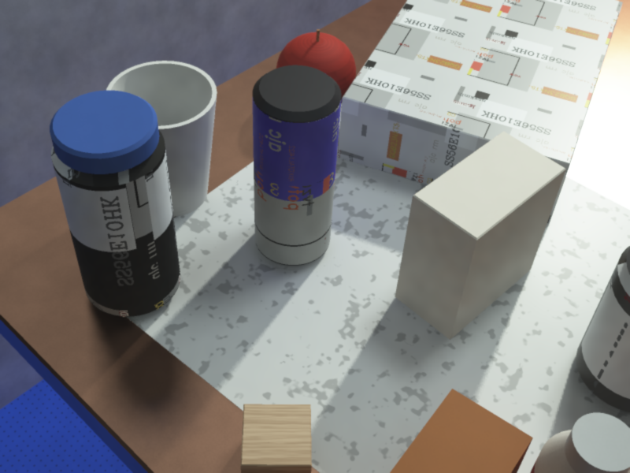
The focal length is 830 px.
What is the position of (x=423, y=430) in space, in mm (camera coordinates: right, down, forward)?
(57, 102, 442)

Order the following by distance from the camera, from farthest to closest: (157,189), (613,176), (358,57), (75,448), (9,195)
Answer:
1. (75,448)
2. (9,195)
3. (358,57)
4. (613,176)
5. (157,189)

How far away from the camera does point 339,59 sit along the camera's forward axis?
652 millimetres

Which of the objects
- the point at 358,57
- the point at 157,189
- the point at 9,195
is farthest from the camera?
the point at 9,195

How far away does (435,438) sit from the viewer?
0.44 metres

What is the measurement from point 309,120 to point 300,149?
22 millimetres

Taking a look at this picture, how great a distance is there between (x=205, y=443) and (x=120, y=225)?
134mm

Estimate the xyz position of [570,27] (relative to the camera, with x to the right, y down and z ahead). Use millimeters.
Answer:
(210, -172, 685)

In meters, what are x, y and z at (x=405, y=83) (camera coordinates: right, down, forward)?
(0.068, -0.115, 0.624)

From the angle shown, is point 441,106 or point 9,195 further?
point 9,195

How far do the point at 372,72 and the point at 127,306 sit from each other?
25.6 cm

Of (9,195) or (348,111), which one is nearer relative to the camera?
(348,111)

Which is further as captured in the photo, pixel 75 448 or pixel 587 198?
pixel 75 448

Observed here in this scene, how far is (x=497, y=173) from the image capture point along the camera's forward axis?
1.658 ft

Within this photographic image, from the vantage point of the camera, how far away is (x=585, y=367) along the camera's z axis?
0.51 meters

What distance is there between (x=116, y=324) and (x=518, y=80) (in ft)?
1.13

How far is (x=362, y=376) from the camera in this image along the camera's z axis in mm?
516

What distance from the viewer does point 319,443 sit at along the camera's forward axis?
48.4 centimetres

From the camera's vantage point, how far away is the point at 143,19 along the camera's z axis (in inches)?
39.61

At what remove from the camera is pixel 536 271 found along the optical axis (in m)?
0.58

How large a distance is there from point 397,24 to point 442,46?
44mm

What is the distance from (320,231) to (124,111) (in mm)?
158

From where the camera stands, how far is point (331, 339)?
534 mm
